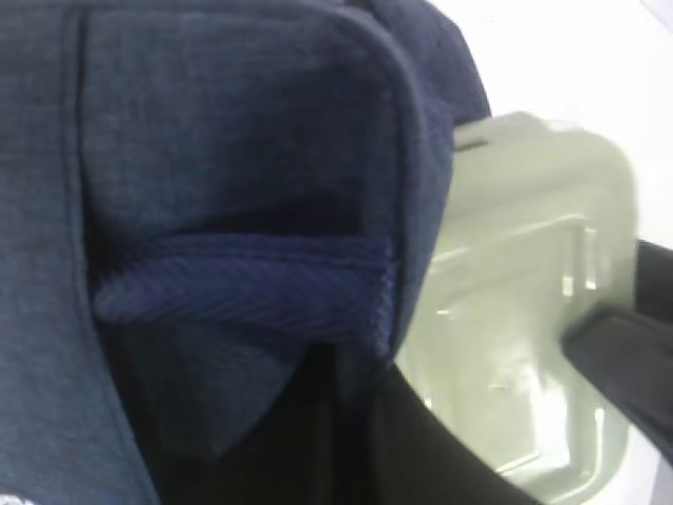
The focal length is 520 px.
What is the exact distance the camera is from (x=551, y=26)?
476 millimetres

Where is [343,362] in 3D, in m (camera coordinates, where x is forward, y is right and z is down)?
(0.093, 0.001, 0.023)

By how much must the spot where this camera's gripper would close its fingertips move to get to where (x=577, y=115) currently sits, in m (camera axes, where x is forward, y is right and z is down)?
(0.395, 0.236, -0.150)

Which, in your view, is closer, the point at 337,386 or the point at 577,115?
the point at 337,386

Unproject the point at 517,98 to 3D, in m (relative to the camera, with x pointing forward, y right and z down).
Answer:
(0.462, 0.161, -0.121)

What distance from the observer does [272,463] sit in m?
0.070

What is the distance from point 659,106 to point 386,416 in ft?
2.154

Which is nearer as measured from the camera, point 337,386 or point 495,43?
point 337,386

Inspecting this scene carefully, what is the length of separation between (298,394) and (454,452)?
0.029 metres

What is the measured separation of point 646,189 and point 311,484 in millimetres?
655

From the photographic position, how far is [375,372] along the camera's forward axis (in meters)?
0.095

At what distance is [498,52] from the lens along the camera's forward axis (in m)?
0.441

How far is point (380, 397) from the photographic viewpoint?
0.089 metres

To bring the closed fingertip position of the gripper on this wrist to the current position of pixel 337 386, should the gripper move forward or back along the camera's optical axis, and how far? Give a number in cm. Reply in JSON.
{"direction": "back", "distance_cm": 2.7}

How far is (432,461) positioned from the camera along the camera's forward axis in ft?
0.232

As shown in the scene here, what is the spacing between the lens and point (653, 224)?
62.4 cm

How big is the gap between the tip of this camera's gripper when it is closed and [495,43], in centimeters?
39.3

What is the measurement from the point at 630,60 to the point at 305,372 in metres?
0.596

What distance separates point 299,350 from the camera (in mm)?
106

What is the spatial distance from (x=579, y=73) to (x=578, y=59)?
0.013 m

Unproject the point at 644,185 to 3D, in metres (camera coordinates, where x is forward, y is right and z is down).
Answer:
(0.602, 0.354, -0.057)

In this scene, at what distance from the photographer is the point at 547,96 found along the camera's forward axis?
1.586ft

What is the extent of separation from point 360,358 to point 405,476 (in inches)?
1.07
